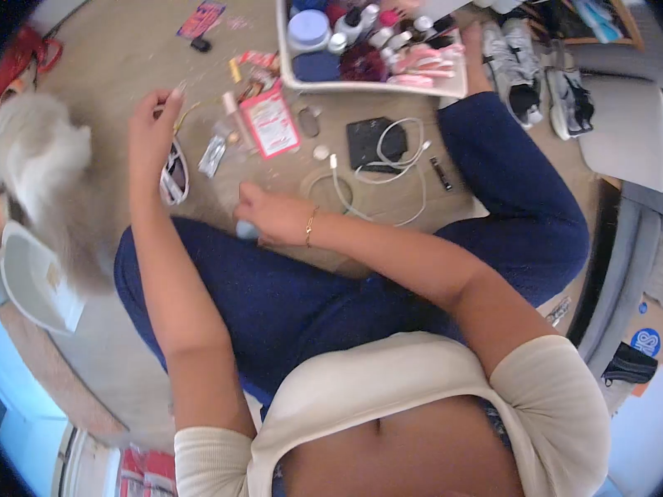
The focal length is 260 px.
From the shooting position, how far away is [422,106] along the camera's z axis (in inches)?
16.60

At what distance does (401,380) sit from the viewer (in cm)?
17.1

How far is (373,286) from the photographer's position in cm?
33.3

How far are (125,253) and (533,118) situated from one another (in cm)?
79.2

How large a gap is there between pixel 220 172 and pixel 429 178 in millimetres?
381

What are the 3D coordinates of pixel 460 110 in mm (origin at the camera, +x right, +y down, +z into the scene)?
(259, -284, 414)

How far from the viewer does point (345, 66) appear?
0.28m

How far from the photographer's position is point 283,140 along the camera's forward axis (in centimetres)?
37.3

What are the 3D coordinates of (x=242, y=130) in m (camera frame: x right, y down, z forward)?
(-0.139, -0.182, 0.348)

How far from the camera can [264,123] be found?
1.160 ft

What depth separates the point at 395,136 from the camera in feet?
1.34

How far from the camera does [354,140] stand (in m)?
0.40

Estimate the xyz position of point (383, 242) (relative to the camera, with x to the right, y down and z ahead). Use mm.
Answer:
(60, -8, 295)

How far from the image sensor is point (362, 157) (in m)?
0.41

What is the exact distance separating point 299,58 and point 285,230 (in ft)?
0.76
